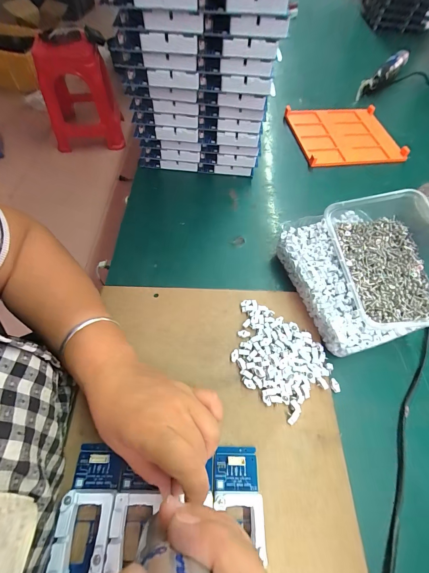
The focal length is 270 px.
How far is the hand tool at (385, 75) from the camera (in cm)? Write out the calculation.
Edge pixels: (355, 100), (409, 53)
Physical span across the view ≈ 16.6 cm
Apparent span = sqrt((409 - 355)^2 + (100 - 53)^2) = 72 px
Distance = focal length * physical span / apparent span = 270 * 16.6 / 72 = 62.2 cm
